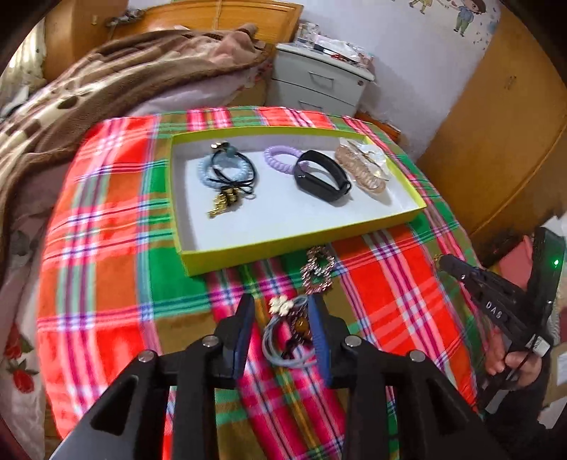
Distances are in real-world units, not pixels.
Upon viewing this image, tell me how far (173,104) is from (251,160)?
334 millimetres

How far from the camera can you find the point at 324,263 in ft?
0.615

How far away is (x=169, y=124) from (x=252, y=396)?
328mm

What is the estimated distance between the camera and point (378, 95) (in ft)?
2.929

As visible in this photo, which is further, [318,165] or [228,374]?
[318,165]

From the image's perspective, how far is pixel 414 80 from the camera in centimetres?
83.2

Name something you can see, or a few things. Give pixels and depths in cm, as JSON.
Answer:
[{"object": "tray", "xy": [284, 244], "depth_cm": 16.1}, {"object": "blanket", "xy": [106, 248], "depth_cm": 14.3}]

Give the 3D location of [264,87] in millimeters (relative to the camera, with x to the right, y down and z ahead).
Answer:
(-68, -660, 755)

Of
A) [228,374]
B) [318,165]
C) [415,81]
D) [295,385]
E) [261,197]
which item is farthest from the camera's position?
[415,81]

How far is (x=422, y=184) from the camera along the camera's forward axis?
12.78 inches

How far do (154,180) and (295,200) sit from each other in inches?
5.92

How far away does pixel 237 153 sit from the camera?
0.219m

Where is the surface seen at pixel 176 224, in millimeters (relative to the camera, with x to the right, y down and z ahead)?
(-73, -13, 139)

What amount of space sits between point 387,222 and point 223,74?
578 mm

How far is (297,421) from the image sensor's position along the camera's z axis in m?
0.115

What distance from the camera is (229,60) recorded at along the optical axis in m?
0.518

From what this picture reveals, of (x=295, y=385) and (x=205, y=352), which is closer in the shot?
(x=205, y=352)

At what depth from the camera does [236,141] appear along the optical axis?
9.13 inches
